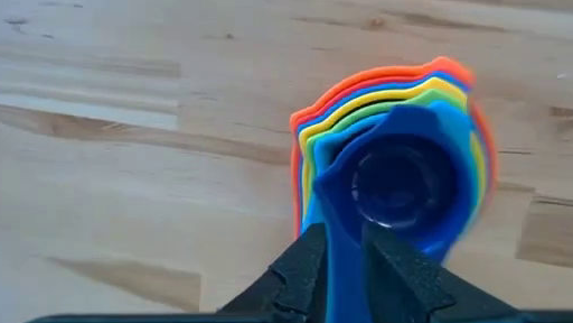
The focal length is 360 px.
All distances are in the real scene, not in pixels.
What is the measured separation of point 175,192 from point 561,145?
225 mm

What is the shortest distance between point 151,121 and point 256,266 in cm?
11.2

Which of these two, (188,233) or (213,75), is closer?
(213,75)

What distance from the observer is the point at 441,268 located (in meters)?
0.072

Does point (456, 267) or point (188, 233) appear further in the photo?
point (188, 233)

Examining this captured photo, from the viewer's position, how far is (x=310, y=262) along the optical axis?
0.250 feet

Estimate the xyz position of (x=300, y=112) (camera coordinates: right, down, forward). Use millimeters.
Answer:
(8, -27, 208)

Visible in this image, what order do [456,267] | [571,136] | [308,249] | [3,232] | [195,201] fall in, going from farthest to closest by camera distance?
[3,232] > [195,201] > [456,267] > [571,136] > [308,249]

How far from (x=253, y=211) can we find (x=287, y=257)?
0.150 meters

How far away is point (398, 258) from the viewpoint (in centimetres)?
7.7

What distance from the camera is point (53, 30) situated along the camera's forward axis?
22.8 centimetres

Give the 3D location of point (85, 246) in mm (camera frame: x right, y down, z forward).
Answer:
(-139, 59, 260)

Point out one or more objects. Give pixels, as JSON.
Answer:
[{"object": "purple handle", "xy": [347, 307]}, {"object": "purple cup", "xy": [397, 185]}]

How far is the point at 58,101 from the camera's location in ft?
0.783

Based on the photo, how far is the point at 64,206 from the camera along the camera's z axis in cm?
25.6

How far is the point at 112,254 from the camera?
0.257 metres

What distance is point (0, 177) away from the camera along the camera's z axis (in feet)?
0.857
